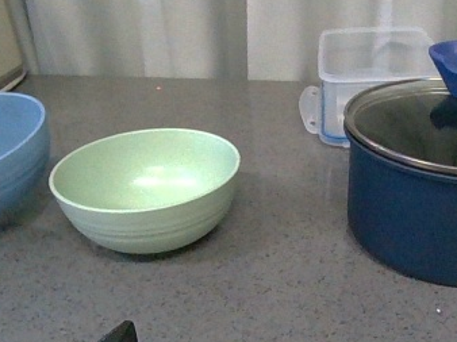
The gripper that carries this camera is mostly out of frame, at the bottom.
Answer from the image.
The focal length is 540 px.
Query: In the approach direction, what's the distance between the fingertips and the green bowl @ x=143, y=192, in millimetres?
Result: 319
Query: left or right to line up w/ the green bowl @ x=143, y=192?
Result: left
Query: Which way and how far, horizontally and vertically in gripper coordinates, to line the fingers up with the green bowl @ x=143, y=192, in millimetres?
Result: left 142 and down 137
